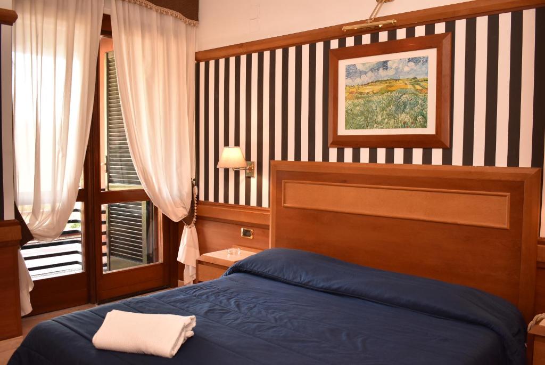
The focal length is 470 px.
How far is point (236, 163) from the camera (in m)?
3.80
